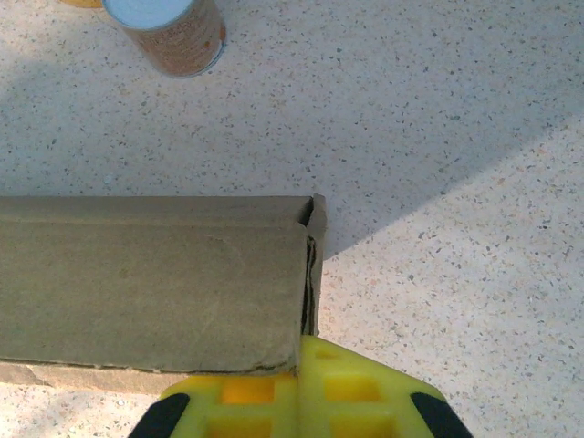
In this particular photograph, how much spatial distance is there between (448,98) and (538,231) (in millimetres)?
120

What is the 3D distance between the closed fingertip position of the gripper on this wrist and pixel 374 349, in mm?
177

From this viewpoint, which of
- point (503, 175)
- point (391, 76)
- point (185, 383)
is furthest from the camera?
point (391, 76)

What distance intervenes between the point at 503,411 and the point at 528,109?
220mm

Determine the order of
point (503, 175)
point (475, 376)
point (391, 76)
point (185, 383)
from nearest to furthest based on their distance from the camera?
point (185, 383)
point (475, 376)
point (503, 175)
point (391, 76)

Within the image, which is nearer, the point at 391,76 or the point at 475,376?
the point at 475,376

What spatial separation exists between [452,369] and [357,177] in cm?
15.2

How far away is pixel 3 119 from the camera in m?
0.316

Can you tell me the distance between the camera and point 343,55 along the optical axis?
0.964 ft

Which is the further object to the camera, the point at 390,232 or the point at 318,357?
the point at 390,232

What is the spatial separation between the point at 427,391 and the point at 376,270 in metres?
0.200

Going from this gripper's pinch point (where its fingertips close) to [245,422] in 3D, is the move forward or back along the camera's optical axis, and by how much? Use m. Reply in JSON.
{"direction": "back", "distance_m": 0.034}

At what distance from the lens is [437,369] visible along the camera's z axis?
0.245 m

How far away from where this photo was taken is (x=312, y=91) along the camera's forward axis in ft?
0.954

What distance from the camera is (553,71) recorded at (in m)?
0.274

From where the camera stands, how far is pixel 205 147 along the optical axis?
29.2 cm

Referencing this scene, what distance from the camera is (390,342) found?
0.825 feet

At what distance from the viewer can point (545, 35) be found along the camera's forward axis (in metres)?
0.279

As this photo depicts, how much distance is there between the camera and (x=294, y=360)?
75 millimetres

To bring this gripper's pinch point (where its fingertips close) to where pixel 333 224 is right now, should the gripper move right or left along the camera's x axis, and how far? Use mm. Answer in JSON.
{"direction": "right", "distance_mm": 29}

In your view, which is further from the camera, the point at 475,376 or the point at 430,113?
the point at 430,113

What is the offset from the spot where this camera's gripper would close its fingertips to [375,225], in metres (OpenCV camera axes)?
(0.060, -0.032, 0.174)

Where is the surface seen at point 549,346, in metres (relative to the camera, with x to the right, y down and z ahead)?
(0.175, 0.084, 0.240)

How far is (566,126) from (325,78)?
0.612 ft

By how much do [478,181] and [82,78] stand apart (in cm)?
34.4

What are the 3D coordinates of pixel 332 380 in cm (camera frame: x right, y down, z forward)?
(0.8, 3.2, 7.1)

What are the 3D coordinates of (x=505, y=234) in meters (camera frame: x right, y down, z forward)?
(0.154, 0.008, 0.256)
